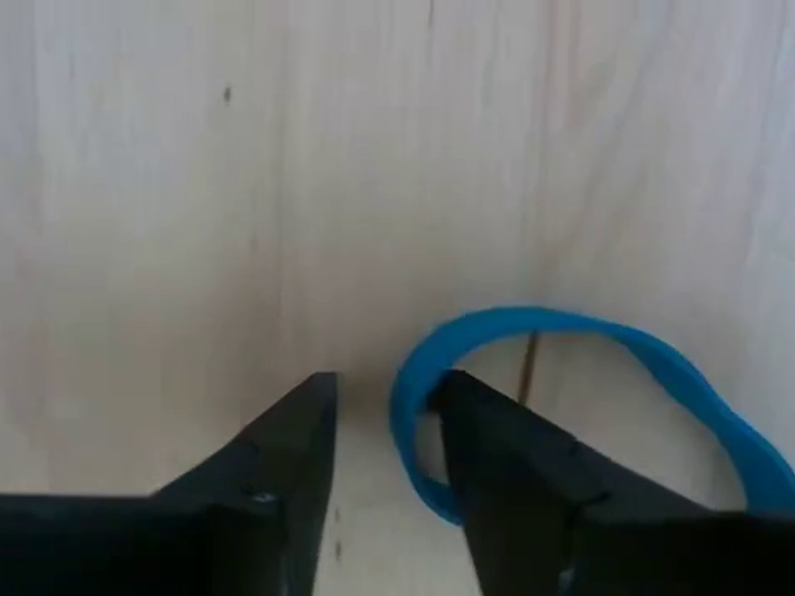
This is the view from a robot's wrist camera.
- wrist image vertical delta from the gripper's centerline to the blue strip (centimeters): down: 1.7
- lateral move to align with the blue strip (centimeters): right: 8.2
